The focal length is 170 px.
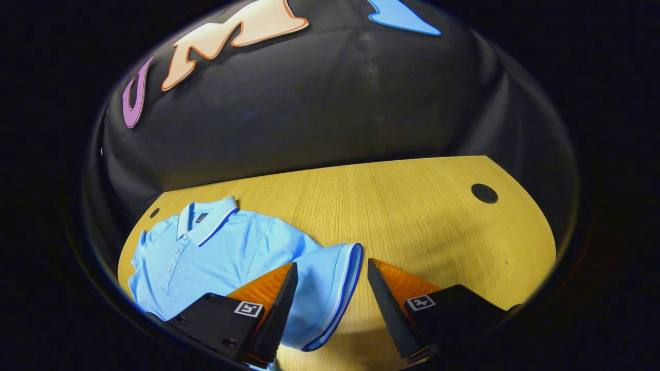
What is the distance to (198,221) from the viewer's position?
25.5 cm

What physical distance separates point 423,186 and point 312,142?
0.220m

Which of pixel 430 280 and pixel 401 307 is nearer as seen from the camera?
pixel 401 307

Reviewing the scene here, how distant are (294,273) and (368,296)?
0.072m

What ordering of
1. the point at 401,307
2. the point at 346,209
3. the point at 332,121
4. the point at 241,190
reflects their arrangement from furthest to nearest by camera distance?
the point at 241,190, the point at 332,121, the point at 346,209, the point at 401,307

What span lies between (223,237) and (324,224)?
6.64 inches

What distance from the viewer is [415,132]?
0.932 feet

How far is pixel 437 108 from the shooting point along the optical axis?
0.241 m

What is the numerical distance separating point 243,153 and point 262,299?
33.2 centimetres

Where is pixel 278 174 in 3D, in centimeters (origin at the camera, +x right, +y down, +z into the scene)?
(-11.7, -3.9, 36.0)

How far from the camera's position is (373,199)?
9.35 inches

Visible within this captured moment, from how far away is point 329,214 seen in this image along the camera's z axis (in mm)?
226

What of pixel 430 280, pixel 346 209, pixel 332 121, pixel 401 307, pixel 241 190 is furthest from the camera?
pixel 241 190

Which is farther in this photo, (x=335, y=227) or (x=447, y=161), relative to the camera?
(x=447, y=161)

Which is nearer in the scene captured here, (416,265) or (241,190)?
(416,265)

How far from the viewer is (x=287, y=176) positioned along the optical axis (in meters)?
0.344

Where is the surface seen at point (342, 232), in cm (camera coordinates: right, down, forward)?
(1.5, 5.8, 19.4)

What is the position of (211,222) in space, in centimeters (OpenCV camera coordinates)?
(-21.4, 6.6, 23.7)

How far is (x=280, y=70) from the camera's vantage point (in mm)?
203

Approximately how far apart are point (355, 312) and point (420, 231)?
127mm

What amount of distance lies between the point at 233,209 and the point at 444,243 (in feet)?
1.091

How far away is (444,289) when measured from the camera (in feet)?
0.204

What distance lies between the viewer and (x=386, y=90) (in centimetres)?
22.9
